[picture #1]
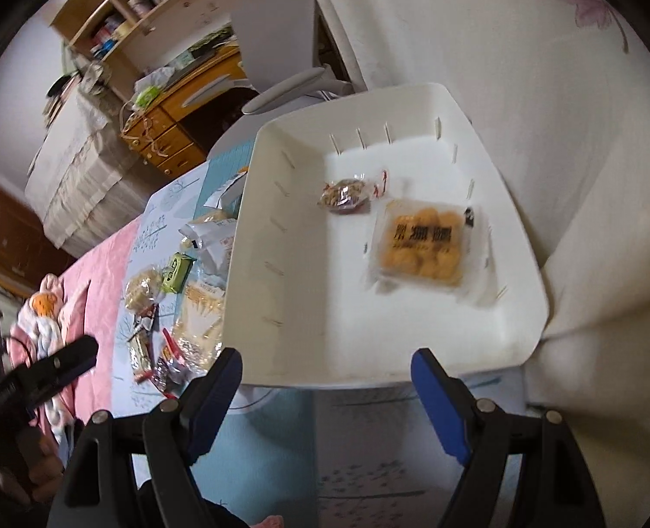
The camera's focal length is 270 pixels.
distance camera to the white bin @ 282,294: 28.8 cm
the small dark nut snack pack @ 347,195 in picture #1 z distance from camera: 29.8 cm
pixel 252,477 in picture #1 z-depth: 21.9 cm
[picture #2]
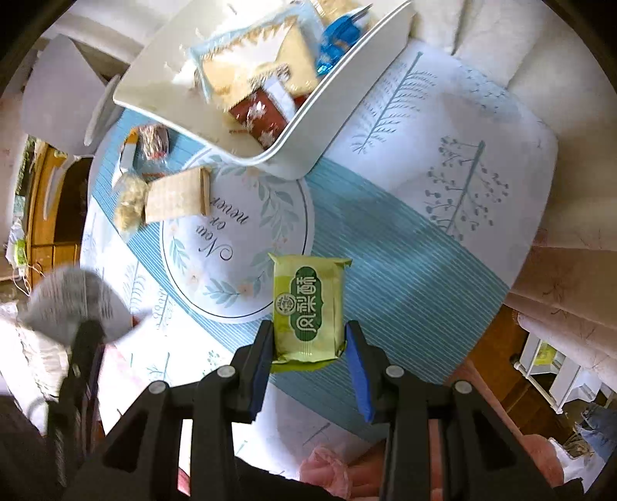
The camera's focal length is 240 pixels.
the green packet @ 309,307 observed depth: 11.6 cm
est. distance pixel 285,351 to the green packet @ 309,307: 2.5 cm
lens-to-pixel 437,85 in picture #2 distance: 16.6 cm
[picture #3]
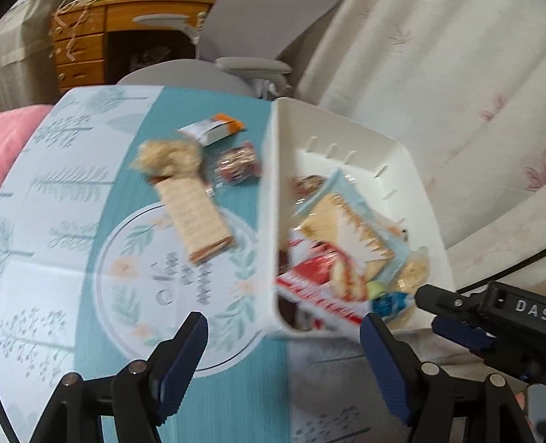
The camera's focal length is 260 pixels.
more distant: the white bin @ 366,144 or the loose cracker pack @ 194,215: the white bin
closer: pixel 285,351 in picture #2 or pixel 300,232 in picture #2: pixel 285,351 in picture #2
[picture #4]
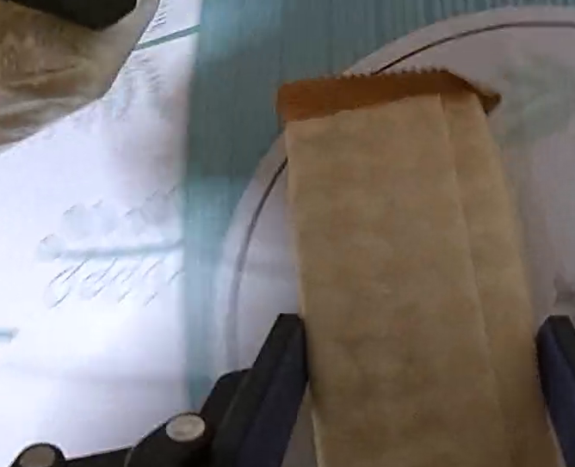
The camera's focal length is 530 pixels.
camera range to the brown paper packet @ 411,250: 12.9 cm
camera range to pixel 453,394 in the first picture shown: 7.0 cm
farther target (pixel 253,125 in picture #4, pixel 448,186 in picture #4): pixel 253,125 in picture #4
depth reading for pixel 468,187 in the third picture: 25.9 cm
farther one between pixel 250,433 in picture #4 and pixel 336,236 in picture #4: pixel 336,236 in picture #4
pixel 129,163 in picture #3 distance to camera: 31.1 cm
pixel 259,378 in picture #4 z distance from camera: 10.3 cm
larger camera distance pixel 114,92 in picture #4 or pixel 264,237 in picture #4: pixel 114,92 in picture #4
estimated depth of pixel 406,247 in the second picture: 19.8 cm
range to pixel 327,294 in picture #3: 18.8 cm
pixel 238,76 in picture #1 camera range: 90.2 cm
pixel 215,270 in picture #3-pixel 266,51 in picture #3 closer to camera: pixel 215,270 in picture #3
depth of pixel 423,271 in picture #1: 22.2 cm
